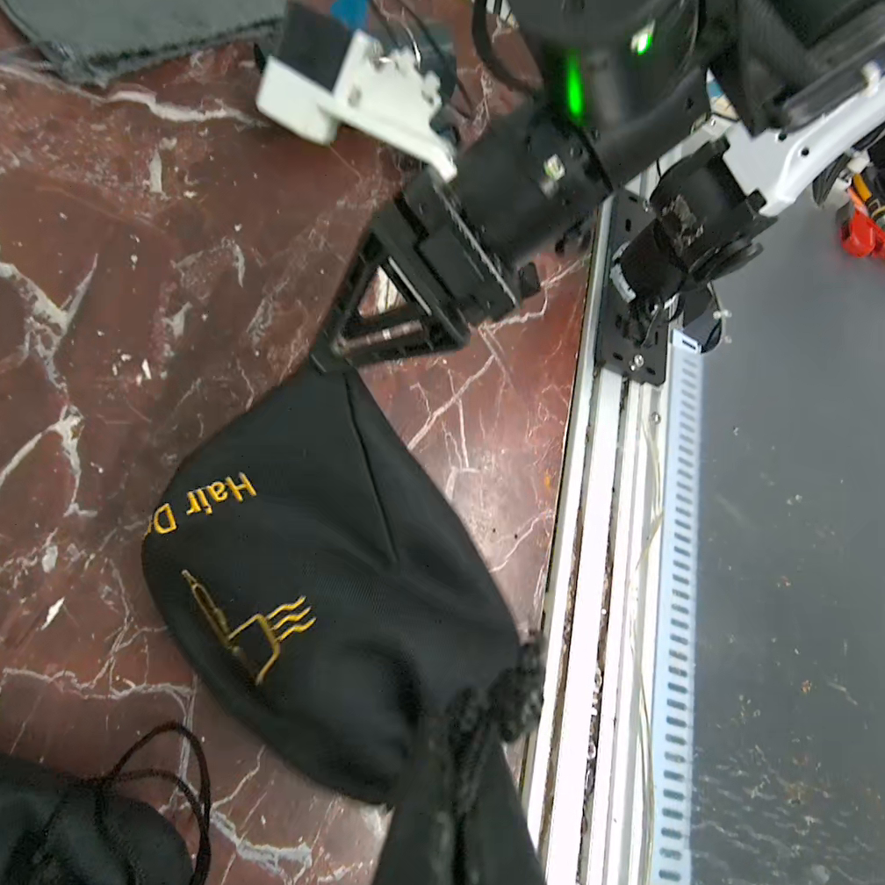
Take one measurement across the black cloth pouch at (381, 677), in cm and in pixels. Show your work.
Actual span ~ 14.7 cm
Opposite edges: (273, 749), (501, 598)
Span in the image = sqrt((501 - 273)**2 + (749 - 598)**2) = 273 px
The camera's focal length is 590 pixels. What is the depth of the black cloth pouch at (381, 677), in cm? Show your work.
Distance = focal length * actual span / span in the image = 590 * 14.7 / 273 = 31.8 cm
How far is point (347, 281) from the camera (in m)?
0.267
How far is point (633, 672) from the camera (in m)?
0.442
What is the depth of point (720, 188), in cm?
44.3
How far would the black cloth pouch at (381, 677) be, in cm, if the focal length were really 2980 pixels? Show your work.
Distance = focal length * actual span / span in the image = 2980 * 14.7 / 273 = 160.5 cm
